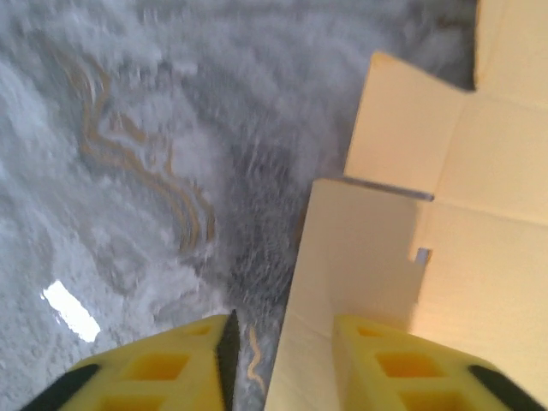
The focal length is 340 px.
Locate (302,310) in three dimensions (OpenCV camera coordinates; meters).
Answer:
(0.009, 0.036, 0.117)

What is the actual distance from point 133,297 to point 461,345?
0.389ft

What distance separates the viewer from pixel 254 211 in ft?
0.382

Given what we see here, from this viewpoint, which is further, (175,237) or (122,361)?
(175,237)

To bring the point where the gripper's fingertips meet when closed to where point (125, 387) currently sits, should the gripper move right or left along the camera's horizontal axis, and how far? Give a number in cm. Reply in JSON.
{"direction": "left", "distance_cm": 2.8}

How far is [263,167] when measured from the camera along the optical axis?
115mm

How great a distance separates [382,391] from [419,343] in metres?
0.020

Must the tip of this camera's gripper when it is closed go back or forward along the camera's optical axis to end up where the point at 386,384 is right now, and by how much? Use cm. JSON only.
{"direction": "back", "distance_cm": 3.6}

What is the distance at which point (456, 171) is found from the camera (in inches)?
4.55

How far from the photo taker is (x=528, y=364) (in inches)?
4.96

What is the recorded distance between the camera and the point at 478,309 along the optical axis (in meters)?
0.120

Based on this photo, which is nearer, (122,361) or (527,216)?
(122,361)

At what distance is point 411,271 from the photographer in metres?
0.114

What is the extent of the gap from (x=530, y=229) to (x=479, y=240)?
2.1 cm

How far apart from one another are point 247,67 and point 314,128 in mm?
30

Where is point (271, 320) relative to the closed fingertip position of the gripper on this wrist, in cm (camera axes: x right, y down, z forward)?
(-0.4, 0.6, 2.7)

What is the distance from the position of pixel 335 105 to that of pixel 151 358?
9.3 centimetres

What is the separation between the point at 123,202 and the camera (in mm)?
112

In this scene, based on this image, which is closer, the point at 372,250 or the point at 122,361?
the point at 122,361

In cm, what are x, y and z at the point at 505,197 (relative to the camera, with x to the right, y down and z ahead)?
(8.1, -0.3, 11.8)

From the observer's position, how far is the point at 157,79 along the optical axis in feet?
0.360

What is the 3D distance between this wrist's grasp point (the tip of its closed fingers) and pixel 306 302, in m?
0.025

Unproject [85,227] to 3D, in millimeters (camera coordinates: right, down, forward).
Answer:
(-65, 7, 112)

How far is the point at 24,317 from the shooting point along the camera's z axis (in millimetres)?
112

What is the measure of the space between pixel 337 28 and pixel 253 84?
0.113 ft
